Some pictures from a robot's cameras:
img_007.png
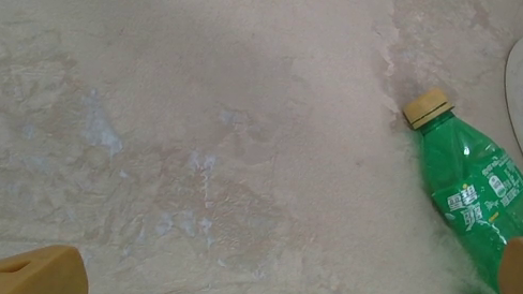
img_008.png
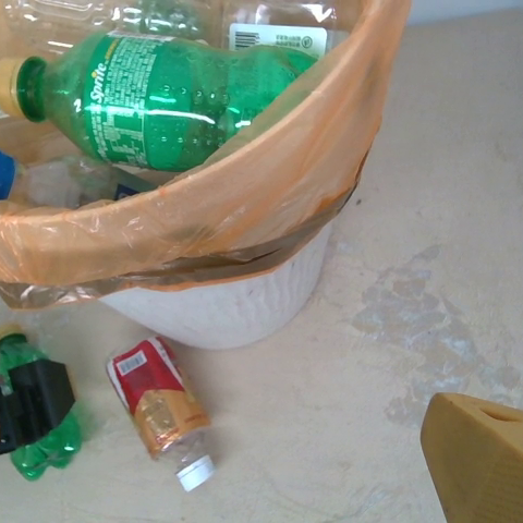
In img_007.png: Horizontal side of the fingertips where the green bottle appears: right
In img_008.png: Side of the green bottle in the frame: left.
